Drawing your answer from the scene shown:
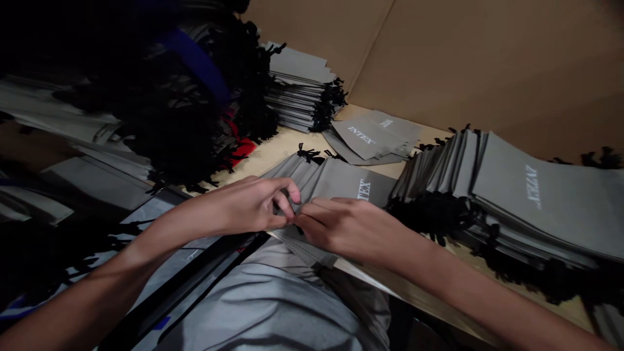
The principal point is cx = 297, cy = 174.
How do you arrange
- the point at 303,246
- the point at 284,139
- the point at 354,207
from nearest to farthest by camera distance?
1. the point at 354,207
2. the point at 303,246
3. the point at 284,139

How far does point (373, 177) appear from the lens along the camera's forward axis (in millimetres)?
312

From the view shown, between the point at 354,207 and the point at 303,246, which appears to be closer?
the point at 354,207

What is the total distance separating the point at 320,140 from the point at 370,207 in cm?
28.0

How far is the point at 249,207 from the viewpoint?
159mm

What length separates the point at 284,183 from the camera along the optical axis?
0.197 metres

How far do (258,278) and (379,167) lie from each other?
0.399 m

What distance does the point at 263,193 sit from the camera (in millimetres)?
168

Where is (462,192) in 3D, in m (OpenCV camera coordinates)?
(0.190, 0.028, 0.177)

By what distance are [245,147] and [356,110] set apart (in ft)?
1.342

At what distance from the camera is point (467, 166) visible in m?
0.199

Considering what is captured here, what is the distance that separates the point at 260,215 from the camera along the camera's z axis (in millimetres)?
170

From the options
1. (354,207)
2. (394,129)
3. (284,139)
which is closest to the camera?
(354,207)

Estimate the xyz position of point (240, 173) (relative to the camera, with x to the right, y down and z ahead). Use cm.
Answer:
(-11.1, 0.0, 29.7)

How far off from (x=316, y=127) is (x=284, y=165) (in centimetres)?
18.5

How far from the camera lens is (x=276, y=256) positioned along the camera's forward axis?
355 mm

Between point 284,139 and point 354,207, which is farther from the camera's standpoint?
point 284,139

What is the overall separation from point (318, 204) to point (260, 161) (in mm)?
190

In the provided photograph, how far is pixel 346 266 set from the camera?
0.209 metres

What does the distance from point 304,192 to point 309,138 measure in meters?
0.213

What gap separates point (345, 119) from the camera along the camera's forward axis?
1.523 feet

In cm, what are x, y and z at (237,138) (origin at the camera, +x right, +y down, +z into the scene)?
(-11.6, -9.1, 29.4)
